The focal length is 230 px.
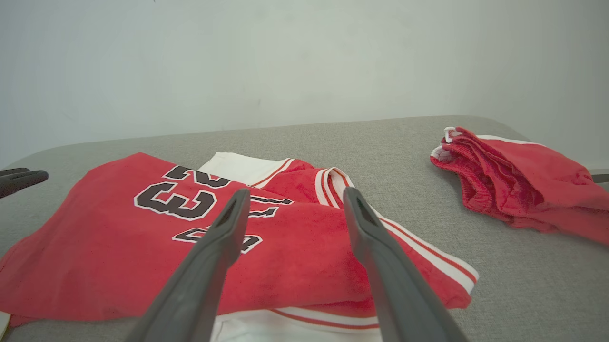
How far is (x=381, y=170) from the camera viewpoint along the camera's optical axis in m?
0.29

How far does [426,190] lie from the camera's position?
10.16 inches

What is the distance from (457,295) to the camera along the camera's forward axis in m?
0.13

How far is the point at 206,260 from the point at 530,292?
23.4 centimetres

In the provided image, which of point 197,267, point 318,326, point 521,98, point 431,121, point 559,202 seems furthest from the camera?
point 521,98

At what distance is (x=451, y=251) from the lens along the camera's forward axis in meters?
0.20

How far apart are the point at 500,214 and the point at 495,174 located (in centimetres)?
3.8

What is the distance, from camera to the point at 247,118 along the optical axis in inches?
24.47

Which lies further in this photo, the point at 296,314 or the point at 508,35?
the point at 508,35

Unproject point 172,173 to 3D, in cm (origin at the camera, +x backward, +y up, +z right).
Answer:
(-26.7, 1.6, -15.4)

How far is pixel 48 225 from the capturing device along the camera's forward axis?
0.23 meters

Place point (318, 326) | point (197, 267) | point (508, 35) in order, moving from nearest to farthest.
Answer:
point (197, 267) → point (318, 326) → point (508, 35)

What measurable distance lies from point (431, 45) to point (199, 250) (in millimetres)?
635

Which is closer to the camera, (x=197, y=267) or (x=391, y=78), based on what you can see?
(x=197, y=267)

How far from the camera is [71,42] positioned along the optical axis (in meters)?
0.52

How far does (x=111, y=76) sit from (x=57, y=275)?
1.952ft

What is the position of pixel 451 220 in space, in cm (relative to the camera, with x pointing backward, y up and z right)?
(-22.3, -3.3, 14.4)

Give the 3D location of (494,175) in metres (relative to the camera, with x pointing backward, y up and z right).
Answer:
(-0.214, 0.011, 0.180)

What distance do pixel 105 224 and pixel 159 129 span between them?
0.54 meters

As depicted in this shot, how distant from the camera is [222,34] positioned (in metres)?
0.51

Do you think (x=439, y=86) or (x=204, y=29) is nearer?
(x=204, y=29)

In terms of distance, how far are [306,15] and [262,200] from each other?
460 mm

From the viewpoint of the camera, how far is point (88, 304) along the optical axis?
6.71 inches
